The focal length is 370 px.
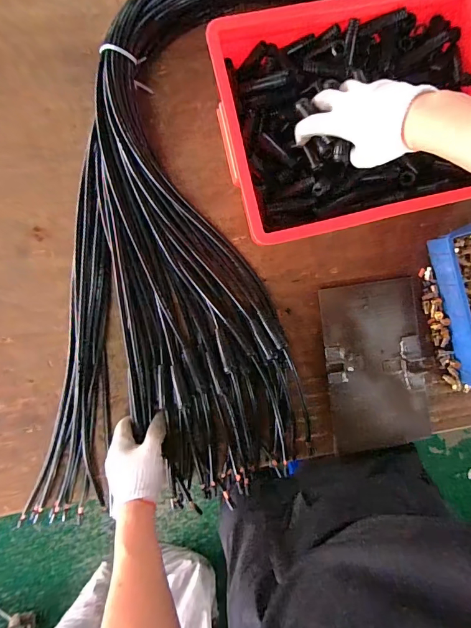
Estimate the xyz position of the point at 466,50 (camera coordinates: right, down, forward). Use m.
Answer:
(0.349, -0.397, 0.477)

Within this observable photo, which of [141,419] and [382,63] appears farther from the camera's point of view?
[141,419]

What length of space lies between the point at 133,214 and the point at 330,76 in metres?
0.362

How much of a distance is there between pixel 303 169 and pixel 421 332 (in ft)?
1.206

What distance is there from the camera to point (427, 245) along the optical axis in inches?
24.68

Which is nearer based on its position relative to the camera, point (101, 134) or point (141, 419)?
point (101, 134)

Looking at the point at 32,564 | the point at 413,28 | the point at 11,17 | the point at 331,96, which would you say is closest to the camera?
the point at 331,96

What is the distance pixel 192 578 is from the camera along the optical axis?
136.5 cm

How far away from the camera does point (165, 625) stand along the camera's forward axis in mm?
465

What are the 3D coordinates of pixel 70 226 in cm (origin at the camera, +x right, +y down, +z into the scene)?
(-26.1, -14.9, 61.7)

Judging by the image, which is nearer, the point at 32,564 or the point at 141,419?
the point at 141,419

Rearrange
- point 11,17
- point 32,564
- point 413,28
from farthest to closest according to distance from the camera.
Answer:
point 32,564 > point 11,17 > point 413,28

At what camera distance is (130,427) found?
2.078ft

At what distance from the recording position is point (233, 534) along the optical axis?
69.0 centimetres

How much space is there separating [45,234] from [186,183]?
0.243m

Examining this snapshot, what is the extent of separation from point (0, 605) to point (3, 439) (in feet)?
4.336

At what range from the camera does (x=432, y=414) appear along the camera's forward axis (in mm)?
677

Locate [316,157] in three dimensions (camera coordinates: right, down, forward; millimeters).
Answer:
(118, -224, 488)

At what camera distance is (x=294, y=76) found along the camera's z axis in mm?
485

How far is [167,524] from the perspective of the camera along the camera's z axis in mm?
1513

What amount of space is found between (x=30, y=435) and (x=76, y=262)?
0.307 meters

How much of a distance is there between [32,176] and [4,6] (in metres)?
0.262

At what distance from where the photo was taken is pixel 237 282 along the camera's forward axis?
24.82 inches
